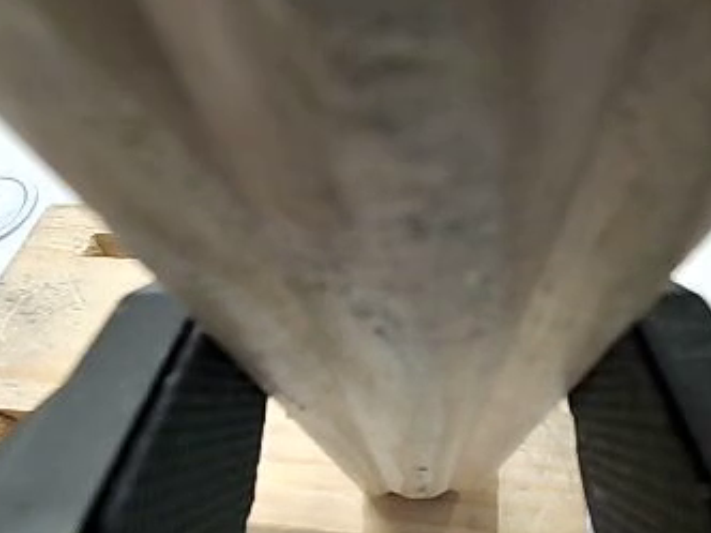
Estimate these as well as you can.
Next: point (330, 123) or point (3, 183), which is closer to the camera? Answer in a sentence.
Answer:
Out of point (330, 123) and point (3, 183), closest to the camera is point (330, 123).
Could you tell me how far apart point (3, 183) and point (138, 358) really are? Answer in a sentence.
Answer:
The 3D distance between point (3, 183) and point (138, 358) comes to 27.0cm.
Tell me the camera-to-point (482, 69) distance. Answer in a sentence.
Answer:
From where the picture was taken, point (482, 69) is about 4.4cm away.
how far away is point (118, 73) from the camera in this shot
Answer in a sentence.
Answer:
The distance between the lens and point (118, 73) is 4.6cm.
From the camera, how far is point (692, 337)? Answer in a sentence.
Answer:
Relative to the camera, point (692, 337) sits at a depth of 6.4cm.
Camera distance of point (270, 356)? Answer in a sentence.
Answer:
The z-distance from the camera to point (270, 356) is 7.3cm.
